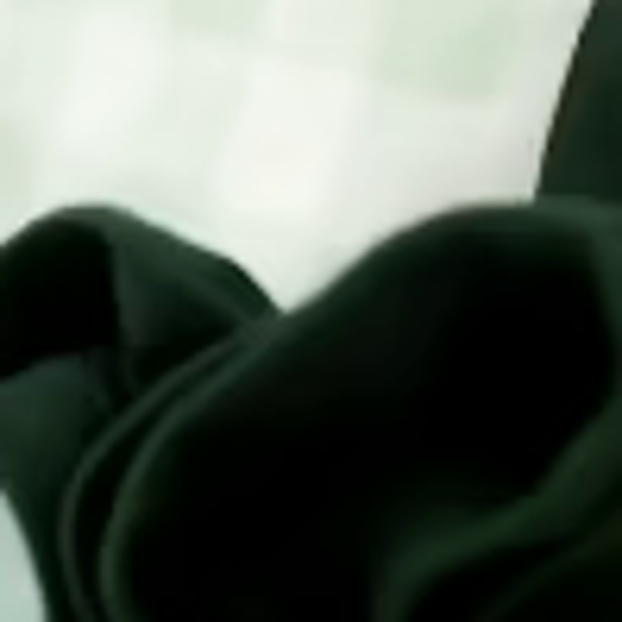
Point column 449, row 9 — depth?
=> About 34.2 centimetres.
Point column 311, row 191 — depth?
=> About 36.3 centimetres.
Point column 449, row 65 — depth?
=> About 34.0 centimetres.
